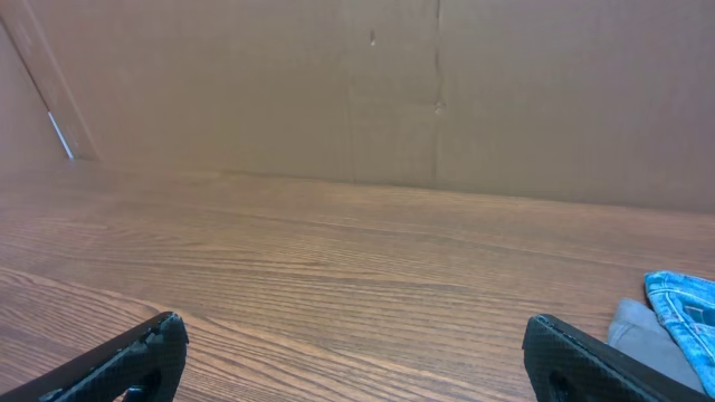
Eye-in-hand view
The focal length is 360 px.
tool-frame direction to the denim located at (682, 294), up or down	down
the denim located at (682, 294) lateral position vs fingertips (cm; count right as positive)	30.2
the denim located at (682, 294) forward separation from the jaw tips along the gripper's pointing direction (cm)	19.6
